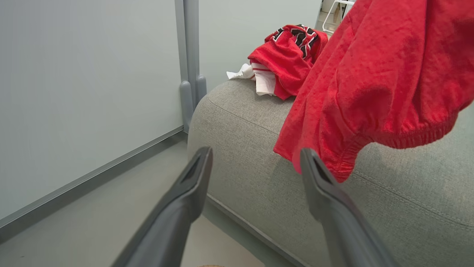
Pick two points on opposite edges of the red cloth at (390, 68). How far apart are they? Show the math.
Real size ≈ 13.1 cm
Endpoints: (333, 34), (459, 110)
Size in pixels = √((459 − 333)² + (110 − 34)²) = 147 px
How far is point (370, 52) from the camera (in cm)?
16.9
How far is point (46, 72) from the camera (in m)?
0.404
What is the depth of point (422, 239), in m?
0.275
